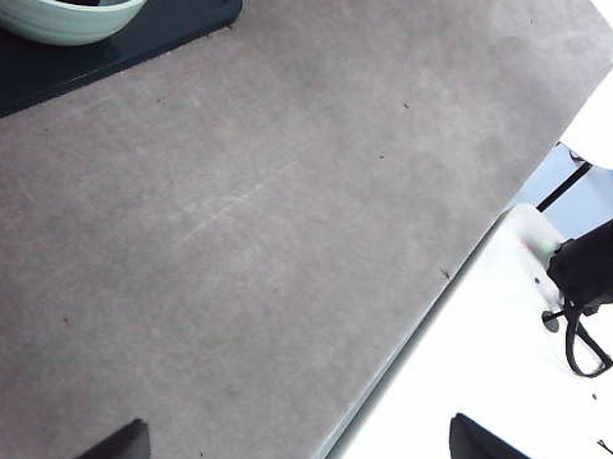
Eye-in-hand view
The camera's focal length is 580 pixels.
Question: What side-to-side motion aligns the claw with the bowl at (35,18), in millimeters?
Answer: left: 138 millimeters

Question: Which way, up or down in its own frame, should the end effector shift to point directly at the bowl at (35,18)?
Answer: up

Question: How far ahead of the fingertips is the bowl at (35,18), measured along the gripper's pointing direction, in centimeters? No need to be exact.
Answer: 23 centimeters

